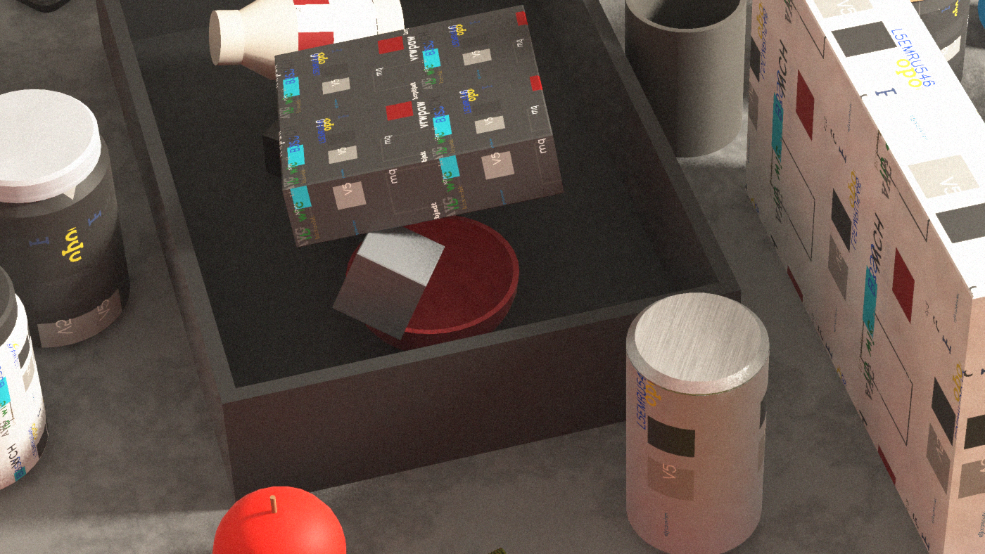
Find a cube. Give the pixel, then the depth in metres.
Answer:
(388, 279), 1.449 metres

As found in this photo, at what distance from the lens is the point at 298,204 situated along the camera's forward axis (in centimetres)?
144.9

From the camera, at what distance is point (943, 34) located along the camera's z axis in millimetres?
1601

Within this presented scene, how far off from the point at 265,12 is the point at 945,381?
460 millimetres

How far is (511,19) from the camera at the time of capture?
155.4 centimetres

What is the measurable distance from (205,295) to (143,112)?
0.146 m

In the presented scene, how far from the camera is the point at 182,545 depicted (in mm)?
1429

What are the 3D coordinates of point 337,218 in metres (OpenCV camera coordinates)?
(-0.077, -0.029, 1.455)

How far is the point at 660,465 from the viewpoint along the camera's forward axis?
1.369 meters

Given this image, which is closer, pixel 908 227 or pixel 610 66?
pixel 908 227

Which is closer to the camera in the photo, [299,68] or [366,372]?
[366,372]

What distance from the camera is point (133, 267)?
61.90 inches

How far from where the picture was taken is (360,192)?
1449 mm

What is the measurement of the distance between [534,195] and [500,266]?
3.05 inches

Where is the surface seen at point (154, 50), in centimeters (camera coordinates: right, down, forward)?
(-19.6, -13.1, 169.9)

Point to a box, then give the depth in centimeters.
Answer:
(413, 126), 147.3 centimeters

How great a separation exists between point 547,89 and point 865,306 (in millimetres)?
304

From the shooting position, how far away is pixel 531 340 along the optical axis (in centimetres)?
142.2

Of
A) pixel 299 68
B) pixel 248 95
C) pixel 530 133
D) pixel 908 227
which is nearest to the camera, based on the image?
pixel 908 227
